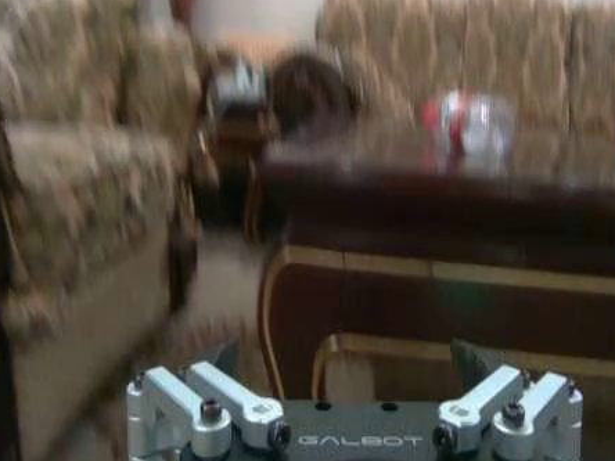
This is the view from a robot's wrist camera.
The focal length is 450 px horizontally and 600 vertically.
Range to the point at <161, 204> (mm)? The point at <161, 204> sits about 1142 mm away.
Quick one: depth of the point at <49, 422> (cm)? About 88.2 cm from the camera.
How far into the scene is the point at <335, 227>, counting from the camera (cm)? Somewhere near 62.4 cm.
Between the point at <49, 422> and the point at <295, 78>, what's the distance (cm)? Approximately 123.6 cm.
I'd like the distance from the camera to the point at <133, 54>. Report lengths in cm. It's about 130.5 cm away.
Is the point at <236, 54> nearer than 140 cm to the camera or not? no
